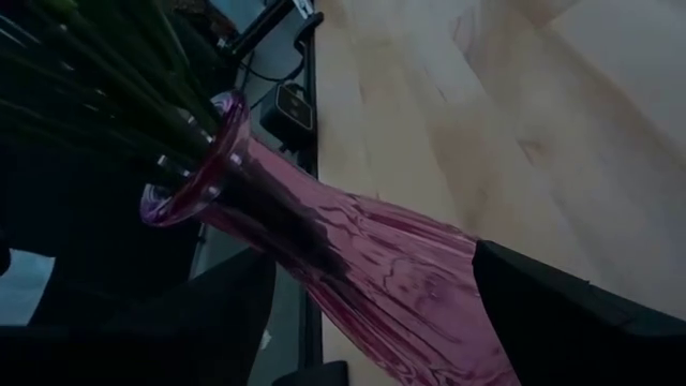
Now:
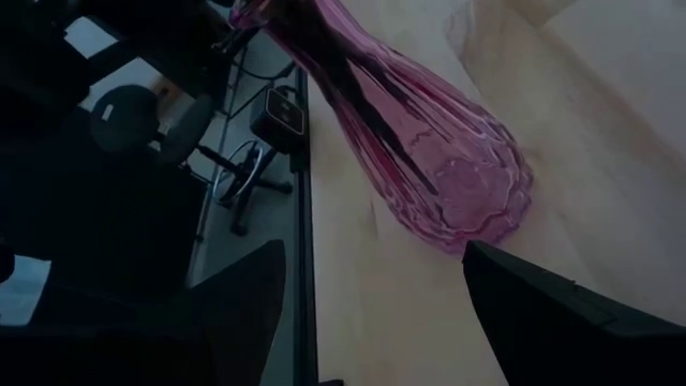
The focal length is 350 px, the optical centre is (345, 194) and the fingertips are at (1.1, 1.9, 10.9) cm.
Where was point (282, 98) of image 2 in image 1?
[291, 94]
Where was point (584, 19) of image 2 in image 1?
[586, 20]
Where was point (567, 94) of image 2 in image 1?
[570, 89]
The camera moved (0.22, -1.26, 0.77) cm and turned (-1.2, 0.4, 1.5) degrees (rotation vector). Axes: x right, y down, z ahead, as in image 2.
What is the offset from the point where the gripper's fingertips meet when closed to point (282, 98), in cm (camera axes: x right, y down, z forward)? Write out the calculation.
Match in image 1: (291, 94)
Lens distortion: small, but the parallax is too slight for a reliable depth
Estimated depth ≈ 33.7 cm
Right of the camera = (x - centre x) · depth / focal length = (282 - 345) · 33.7 / 350 = -6.1 cm
Down from the camera = (y - centre y) · depth / focal length = (98 - 194) · 33.7 / 350 = -9.2 cm
From the fingertips = (right, down, depth) - fingertips = (-6.1, -9.2, 33.7) - (1.1, 1.9, 10.9) = (-7.2, -11.1, 22.8) cm
Between the fingers? no
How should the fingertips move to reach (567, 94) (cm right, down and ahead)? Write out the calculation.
Match in image 1: (570, 89)
Lens distortion: small
With the camera's turn undone = (570, 89) rotated by (1.2, -0.4, -1.5) degrees = (565, 76)
Shift in y = 76 - 94 = -18 px
Pixels from centre = 76 - 194 = -118 px
Depth = (focal length · move down - pixels from centre · move ahead) / shift = (350 · (-1.26) - (-118) · 0.77) / (-18) = (-441 - (-90.86)) / (-18) = -350.14 / (-18) = 19.5 cm
Right of the camera ≈ 12.6 cm
Down from the camera ≈ -5.6 cm
From the fingertips = (right, down, depth) - fingertips = (12.6, -5.6, 19.5) - (1.1, 1.9, 10.9) = (11.5, -7.5, 8.6) cm
Between the fingers? no
